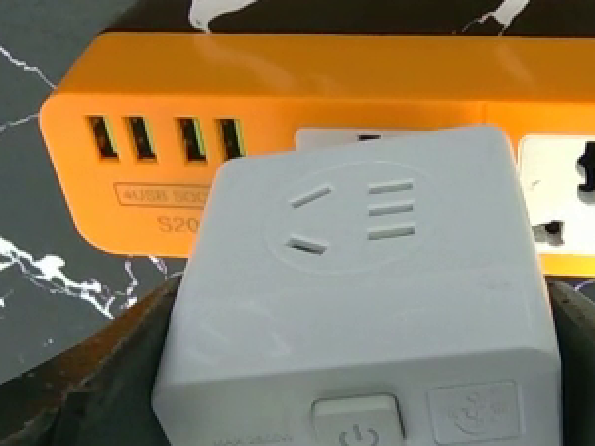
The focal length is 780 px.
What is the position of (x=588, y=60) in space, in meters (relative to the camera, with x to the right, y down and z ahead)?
(0.065, -0.036, 0.167)

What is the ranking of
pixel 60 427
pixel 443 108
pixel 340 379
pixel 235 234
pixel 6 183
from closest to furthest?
pixel 60 427, pixel 340 379, pixel 235 234, pixel 443 108, pixel 6 183

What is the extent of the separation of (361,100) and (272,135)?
2.2 centimetres

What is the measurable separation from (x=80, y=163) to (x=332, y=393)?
0.350 ft

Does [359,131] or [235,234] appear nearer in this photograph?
[235,234]

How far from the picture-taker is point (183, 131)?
181 mm

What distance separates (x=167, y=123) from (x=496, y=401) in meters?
0.103

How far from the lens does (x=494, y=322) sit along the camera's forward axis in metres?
0.106

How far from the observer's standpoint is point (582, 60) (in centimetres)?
16.7

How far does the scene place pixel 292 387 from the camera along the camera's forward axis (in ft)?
0.358

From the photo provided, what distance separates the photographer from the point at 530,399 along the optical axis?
0.348ft

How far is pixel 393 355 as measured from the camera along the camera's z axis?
10.6 centimetres

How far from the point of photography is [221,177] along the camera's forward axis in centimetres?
14.7

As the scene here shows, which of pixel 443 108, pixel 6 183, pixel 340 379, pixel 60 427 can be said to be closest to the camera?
pixel 60 427

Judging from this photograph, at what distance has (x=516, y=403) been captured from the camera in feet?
0.350

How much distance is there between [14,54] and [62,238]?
65mm

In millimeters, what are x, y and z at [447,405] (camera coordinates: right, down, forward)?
(21, 26, 108)

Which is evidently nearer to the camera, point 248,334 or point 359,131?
point 248,334

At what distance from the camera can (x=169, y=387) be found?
0.368 ft

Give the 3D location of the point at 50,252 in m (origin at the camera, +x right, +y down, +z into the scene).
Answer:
(-0.079, 0.009, 0.260)

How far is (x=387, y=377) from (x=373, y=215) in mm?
32

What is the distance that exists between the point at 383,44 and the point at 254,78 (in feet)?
0.104

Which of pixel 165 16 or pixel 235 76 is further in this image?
pixel 165 16
